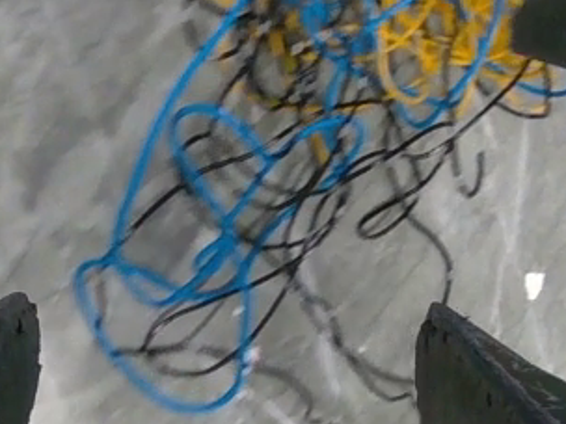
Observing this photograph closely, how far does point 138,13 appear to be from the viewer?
8.24 inches

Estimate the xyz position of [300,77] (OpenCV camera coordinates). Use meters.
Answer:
(0.005, -0.038, 0.228)

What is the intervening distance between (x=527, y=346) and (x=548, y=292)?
0.066ft

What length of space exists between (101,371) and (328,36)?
0.362ft

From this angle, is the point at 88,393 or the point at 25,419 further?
the point at 88,393

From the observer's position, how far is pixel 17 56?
0.197 m

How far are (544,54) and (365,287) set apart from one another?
0.099m

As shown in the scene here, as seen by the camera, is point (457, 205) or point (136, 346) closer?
point (136, 346)

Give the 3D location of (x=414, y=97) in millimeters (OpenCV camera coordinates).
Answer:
(39, -34, 244)

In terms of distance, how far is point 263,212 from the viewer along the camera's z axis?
0.231 m

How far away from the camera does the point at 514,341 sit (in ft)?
0.909

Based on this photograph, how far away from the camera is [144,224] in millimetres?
216

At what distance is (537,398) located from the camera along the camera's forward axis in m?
0.097

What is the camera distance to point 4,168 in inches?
7.83

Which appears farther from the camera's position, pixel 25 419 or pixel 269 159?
pixel 269 159

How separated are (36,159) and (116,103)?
0.025 metres

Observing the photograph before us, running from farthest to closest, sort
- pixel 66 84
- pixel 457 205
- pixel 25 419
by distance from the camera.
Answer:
1. pixel 457 205
2. pixel 66 84
3. pixel 25 419

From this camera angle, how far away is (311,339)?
242 millimetres

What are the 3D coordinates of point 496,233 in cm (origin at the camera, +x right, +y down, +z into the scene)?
(7.0, 0.7, 26.8)

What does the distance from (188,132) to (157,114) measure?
10mm

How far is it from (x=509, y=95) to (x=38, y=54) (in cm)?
14.9

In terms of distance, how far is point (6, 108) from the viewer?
19.8 centimetres

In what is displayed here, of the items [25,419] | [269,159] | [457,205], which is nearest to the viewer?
[25,419]
